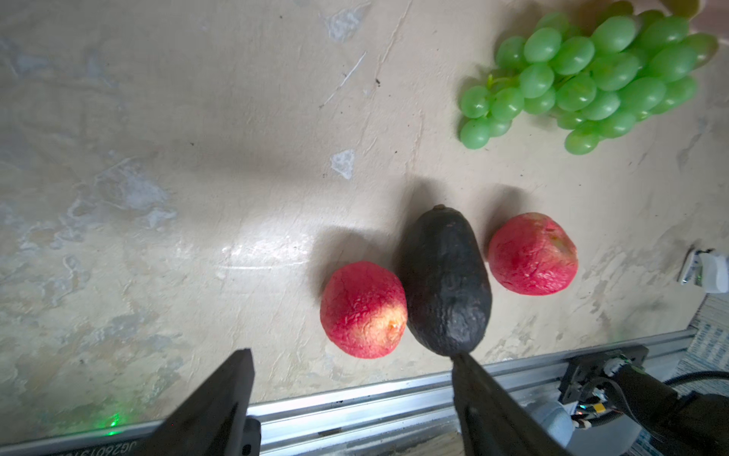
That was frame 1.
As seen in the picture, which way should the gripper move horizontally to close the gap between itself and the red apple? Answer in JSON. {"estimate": "right"}
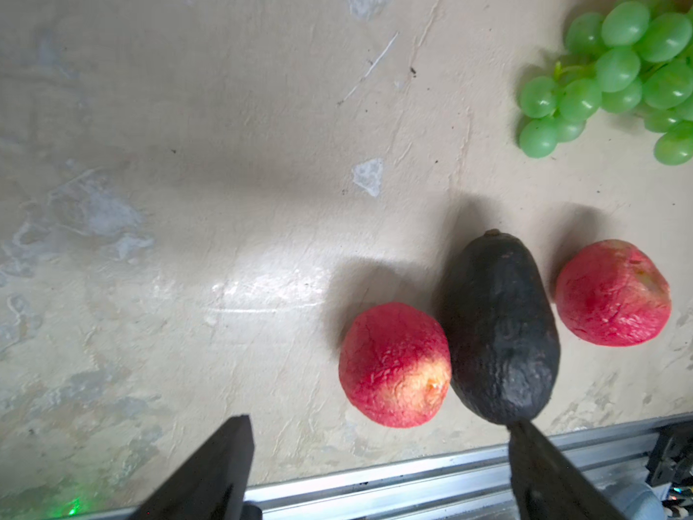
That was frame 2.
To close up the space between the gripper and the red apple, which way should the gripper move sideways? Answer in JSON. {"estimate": "right"}
